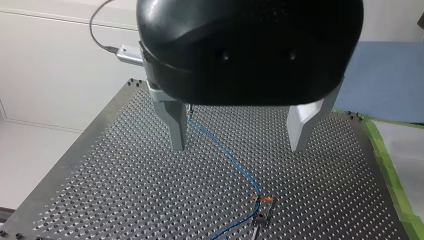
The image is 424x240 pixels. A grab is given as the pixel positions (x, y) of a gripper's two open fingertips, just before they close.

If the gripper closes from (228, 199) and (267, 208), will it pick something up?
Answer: No

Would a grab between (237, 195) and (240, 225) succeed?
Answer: No

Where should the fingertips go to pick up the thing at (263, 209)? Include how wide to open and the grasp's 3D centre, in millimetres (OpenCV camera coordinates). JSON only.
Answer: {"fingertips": [[243, 207], [283, 217]], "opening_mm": 62, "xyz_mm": [74, 128, 471]}

